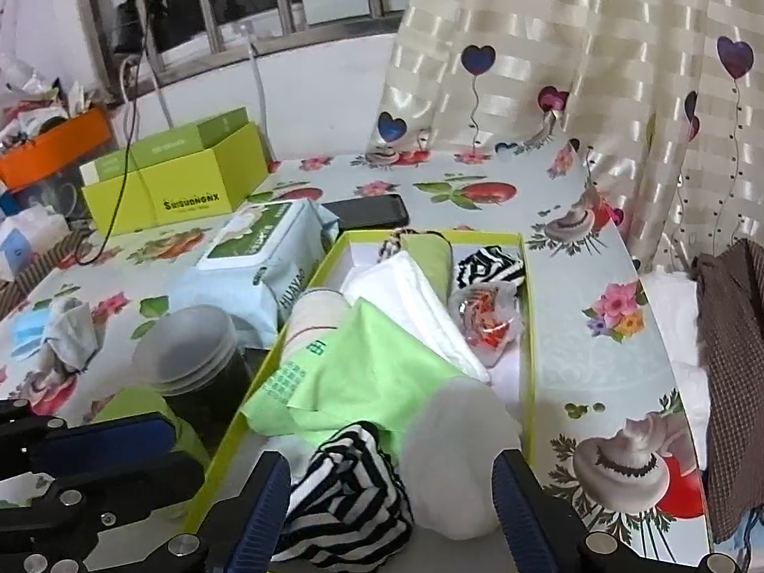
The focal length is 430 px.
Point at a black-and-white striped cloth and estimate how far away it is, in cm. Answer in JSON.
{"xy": [348, 521], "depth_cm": 17.4}
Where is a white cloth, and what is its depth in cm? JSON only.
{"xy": [395, 285], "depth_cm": 25.0}
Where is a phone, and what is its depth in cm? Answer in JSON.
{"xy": [379, 212], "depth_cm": 44.3}
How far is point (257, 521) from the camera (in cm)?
8.8
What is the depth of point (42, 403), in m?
0.300
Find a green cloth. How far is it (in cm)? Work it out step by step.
Pixel: (372, 373)
Edge pixels: (309, 443), (401, 328)
Size in the image = √((401 - 309)² + (443 - 328)²) = 147 px
Physical size ≈ 8.1 cm
Depth = focal length × physical size / size in the image = 430 × 8.1 / 147 = 23.7 cm
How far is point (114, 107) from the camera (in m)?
0.616
